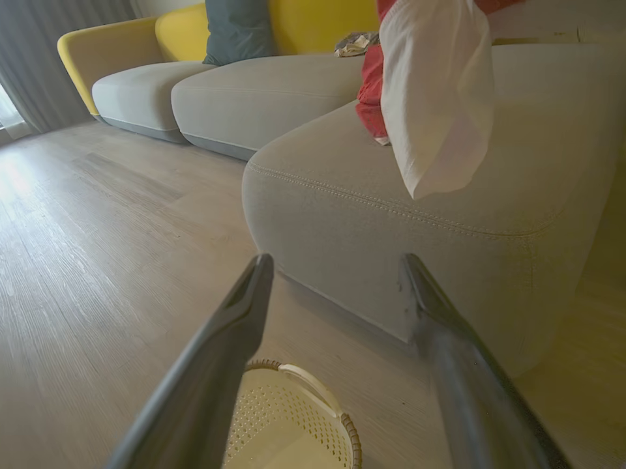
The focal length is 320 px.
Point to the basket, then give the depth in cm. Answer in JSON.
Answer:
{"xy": [295, 416], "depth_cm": 51.5}

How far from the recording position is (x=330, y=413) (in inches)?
15.97

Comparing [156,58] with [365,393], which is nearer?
[365,393]

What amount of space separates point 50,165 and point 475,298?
97.82 inches

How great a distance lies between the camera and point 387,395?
550 mm

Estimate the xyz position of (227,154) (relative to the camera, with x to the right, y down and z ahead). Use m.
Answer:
(-0.387, -0.366, 1.498)

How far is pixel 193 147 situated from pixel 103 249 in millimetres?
844

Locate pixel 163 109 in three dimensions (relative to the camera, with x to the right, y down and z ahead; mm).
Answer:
(-758, -642, 1682)

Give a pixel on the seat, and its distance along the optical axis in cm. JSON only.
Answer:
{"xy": [353, 195], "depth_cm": 44.0}

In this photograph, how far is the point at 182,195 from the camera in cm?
134.3

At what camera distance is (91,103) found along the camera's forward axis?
2419mm

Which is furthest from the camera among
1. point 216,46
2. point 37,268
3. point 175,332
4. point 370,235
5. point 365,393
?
point 216,46

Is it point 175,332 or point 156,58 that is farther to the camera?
point 156,58

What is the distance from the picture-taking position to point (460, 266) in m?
0.351

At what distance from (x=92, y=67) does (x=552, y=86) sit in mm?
2816

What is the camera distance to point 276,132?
114.9 cm

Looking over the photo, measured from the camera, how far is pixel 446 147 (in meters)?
0.204

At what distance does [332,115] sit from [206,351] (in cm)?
64.7

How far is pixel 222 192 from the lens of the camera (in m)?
1.297
